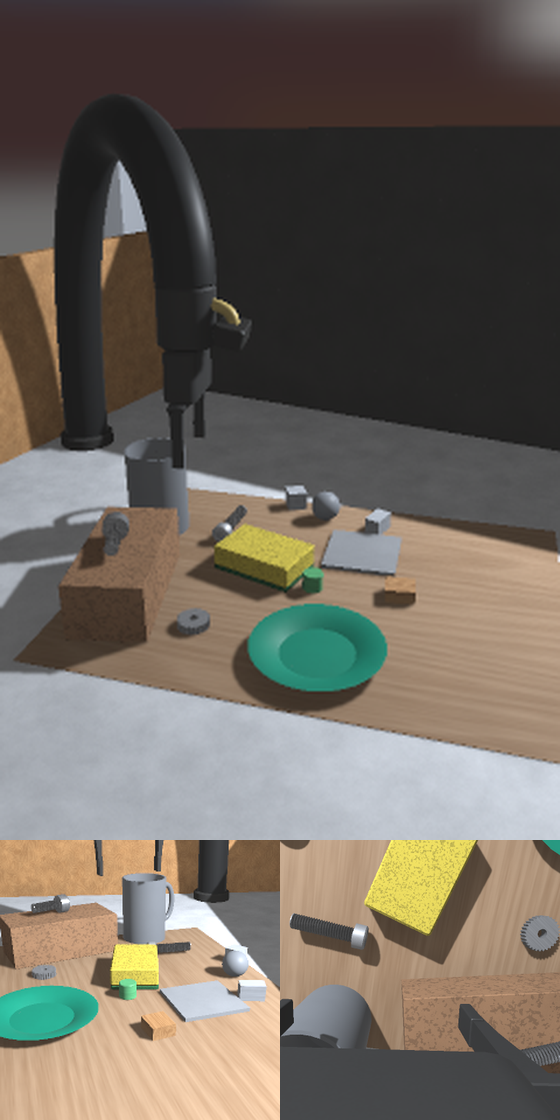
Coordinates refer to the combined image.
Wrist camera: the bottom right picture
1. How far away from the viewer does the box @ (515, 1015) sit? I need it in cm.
Its depth is about 23.6 centimeters.
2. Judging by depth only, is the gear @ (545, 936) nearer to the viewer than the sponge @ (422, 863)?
Nope.
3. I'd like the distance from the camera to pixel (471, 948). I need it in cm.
Estimated at 28.6 centimeters.
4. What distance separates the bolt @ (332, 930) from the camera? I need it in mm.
Roughly 248 millimeters from the viewpoint.
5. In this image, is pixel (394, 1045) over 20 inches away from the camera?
Nope.
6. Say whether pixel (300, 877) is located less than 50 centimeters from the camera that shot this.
Yep.
